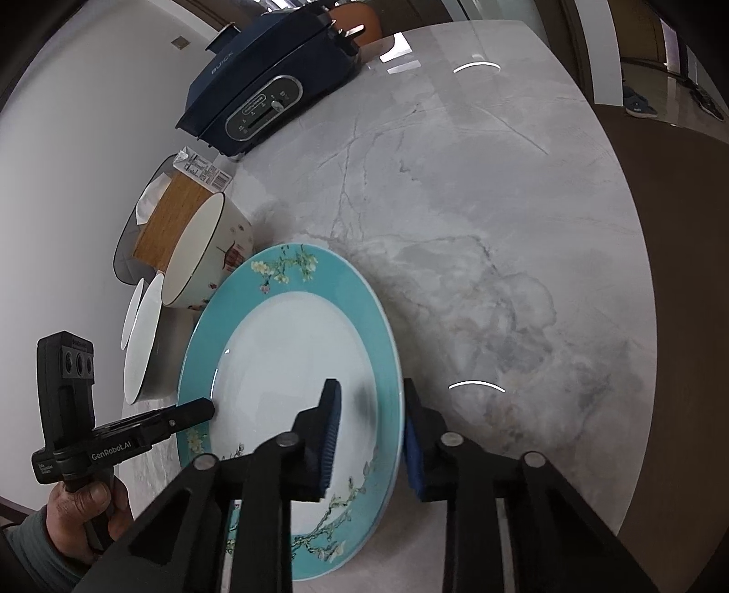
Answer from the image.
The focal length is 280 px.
is point <473, 336> more distant from the lens than point <329, 271>
=> No
Distance between point <456, 137> and point <531, 237> please
Reply in plain English.
=> My estimate is 106 millimetres.
In this picture, how far from the camera is point <531, 237>? Reply in plain English.
=> It's about 116 millimetres away.
